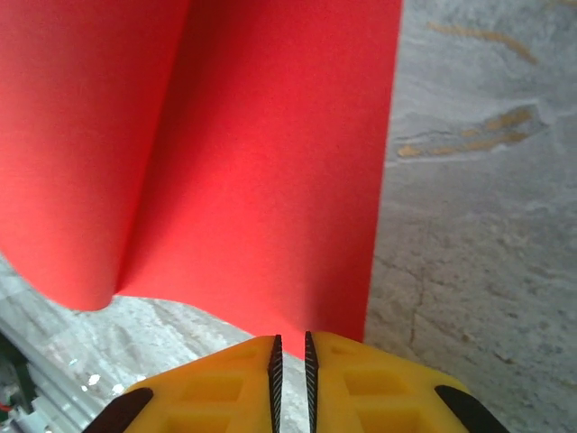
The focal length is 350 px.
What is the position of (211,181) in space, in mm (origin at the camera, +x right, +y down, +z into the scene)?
(-22, -10, 101)

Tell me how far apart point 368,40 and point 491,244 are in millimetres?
46

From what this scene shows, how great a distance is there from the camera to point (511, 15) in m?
0.05

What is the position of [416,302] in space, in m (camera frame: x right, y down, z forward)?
(0.028, 0.019, 0.079)

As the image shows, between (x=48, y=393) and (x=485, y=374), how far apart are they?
349 millimetres

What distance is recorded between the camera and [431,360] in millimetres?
82

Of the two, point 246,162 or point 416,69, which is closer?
point 416,69

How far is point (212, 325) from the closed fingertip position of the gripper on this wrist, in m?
0.04

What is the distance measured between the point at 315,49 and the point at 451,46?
0.087 feet

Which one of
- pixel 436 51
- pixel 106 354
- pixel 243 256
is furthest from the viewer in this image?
pixel 106 354

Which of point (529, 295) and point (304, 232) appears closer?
point (529, 295)

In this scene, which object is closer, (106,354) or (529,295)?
(529,295)

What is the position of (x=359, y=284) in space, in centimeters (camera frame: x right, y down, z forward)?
(1.7, 1.7, 8.6)

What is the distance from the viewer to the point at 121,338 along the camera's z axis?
6.87 inches

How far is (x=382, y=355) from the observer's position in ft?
0.25

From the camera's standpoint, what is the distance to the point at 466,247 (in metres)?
0.07

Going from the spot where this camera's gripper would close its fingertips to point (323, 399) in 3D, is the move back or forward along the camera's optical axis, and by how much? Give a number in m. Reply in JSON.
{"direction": "back", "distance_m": 0.032}

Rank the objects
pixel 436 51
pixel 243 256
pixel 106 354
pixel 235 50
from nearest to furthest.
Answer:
pixel 436 51 < pixel 235 50 < pixel 243 256 < pixel 106 354

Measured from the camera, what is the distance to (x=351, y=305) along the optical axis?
8.9 centimetres

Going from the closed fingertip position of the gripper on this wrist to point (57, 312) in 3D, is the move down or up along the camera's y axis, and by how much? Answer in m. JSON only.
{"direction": "down", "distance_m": 0.024}

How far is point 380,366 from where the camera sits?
0.233 feet

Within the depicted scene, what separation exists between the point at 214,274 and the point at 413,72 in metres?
0.08

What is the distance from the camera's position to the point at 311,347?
0.08 metres

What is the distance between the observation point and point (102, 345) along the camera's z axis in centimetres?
19.2

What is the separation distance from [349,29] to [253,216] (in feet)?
0.17

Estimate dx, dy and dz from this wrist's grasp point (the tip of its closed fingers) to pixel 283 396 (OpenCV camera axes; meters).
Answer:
(-0.003, 0.024, 0.023)

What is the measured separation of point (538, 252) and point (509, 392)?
0.108ft
